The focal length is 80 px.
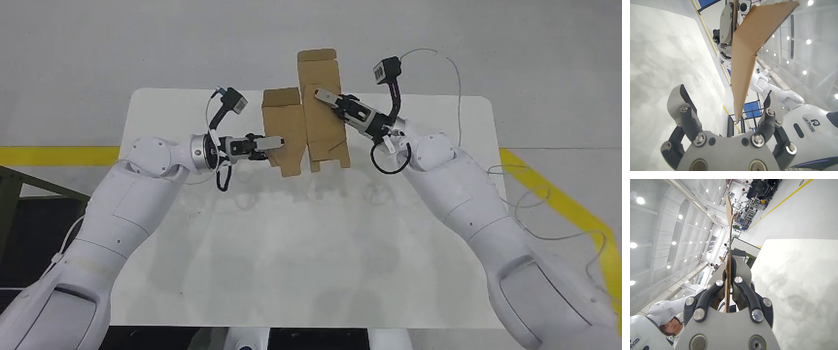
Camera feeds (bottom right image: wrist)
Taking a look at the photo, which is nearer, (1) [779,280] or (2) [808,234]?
(1) [779,280]

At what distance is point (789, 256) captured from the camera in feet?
0.974

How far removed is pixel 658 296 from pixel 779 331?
5.493 m

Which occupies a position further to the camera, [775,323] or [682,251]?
[682,251]

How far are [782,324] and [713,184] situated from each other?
6.898 meters

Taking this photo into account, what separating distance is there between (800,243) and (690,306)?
14.29 inches

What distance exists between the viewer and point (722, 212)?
14.848ft

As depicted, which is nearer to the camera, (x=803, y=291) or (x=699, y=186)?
(x=803, y=291)

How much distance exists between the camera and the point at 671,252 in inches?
164.02

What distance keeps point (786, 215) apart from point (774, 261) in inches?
72.27

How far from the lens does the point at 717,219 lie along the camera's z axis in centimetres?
569.9

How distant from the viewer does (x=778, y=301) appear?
26.4 centimetres

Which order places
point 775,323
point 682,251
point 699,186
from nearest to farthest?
1. point 775,323
2. point 699,186
3. point 682,251

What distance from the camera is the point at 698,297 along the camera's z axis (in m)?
0.075

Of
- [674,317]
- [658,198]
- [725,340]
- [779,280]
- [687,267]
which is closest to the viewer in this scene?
[725,340]

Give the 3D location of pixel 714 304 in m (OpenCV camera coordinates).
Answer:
(-0.019, 0.045, 0.076)

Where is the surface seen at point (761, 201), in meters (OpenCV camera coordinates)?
(1.162, -2.437, 3.085)

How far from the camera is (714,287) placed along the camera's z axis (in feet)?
0.253

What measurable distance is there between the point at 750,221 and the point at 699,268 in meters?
4.895

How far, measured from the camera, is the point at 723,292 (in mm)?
83

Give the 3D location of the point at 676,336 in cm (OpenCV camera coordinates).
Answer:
(-59.1, 79.2, 69.5)

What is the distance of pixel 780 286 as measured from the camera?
0.929ft

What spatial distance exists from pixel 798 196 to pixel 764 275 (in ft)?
6.697
